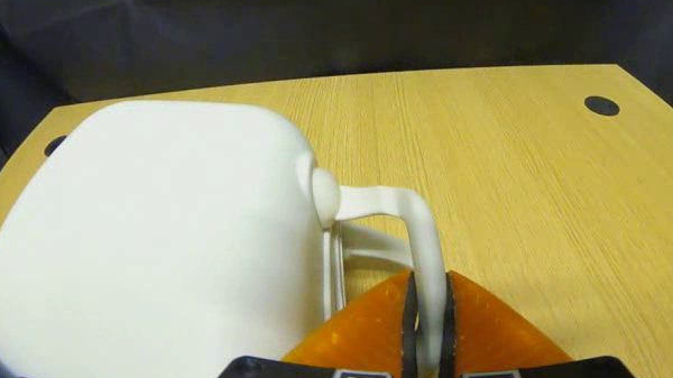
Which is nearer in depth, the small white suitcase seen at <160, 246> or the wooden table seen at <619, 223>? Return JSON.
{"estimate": "small white suitcase"}
